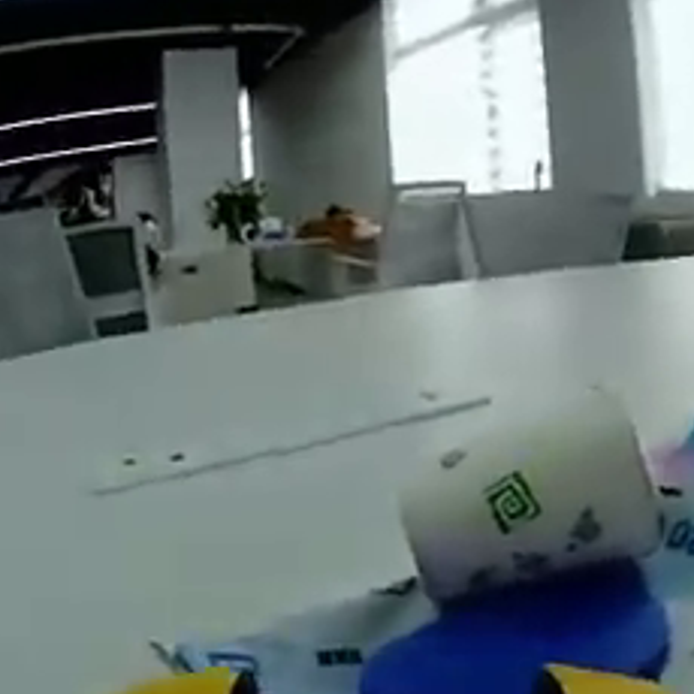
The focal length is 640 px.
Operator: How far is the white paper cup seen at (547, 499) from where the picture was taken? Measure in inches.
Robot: 8
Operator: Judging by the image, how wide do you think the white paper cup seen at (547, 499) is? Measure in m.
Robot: 0.05
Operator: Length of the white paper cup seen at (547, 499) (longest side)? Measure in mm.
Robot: 83
